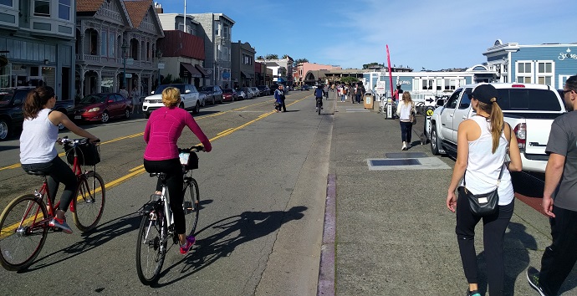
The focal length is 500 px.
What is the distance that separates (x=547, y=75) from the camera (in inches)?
1267

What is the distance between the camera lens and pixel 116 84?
39.7m

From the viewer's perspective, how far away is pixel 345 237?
6.04 m

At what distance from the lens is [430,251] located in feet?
18.0

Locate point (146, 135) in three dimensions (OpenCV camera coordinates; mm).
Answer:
(-1462, -125, 5141)

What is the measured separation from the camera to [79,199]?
244 inches

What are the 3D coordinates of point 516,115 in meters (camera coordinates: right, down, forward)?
(3.88, -0.55, 8.48)

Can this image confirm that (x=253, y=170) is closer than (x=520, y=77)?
Yes

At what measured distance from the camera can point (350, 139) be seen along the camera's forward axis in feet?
52.9

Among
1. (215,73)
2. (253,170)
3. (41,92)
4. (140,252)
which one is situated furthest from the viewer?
(215,73)

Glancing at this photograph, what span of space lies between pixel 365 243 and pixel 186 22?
187 feet

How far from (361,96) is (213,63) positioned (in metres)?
26.3

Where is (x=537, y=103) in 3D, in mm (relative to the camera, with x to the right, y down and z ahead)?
(4902, -882, 9820)

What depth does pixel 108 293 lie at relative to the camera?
454 cm

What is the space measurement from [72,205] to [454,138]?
7755mm

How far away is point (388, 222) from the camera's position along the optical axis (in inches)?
262

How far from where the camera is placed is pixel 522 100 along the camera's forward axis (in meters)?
9.88

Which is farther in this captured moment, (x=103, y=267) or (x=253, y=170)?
(x=253, y=170)

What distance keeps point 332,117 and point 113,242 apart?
2166 cm

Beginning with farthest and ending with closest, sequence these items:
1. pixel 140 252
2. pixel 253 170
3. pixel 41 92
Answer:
1. pixel 253 170
2. pixel 41 92
3. pixel 140 252

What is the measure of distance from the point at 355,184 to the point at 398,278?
4.34 meters

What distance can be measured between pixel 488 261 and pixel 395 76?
120 feet

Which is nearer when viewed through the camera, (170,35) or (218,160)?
(218,160)
